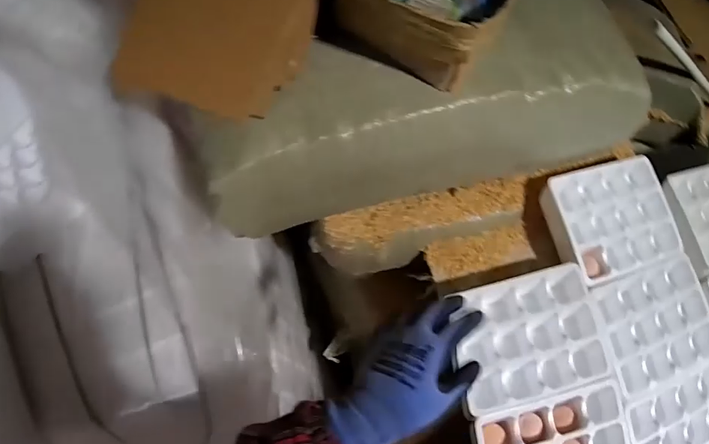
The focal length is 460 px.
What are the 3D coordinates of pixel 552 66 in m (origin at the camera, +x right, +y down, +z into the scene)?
(0.283, -0.221, 0.572)

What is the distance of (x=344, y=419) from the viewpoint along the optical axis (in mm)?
344

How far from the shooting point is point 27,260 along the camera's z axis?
58.5 centimetres

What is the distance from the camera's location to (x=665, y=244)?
2.252 ft

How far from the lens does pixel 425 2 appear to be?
19.66 inches

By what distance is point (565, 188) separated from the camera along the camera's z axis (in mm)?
737

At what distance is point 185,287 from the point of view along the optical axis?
52.5 cm

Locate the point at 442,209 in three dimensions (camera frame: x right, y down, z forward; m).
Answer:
(0.150, -0.024, 0.768)

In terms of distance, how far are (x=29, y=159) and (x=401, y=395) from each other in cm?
67.2

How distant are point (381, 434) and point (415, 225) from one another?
447 mm

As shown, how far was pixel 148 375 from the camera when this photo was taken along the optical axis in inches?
19.35

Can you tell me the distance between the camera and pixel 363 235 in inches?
29.78

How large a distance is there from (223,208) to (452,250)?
414 mm

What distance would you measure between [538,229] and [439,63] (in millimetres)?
421

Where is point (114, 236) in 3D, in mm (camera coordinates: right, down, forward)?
(-325, 13, 567)

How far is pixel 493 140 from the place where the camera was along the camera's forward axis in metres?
0.612

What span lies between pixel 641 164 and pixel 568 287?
10.85 inches
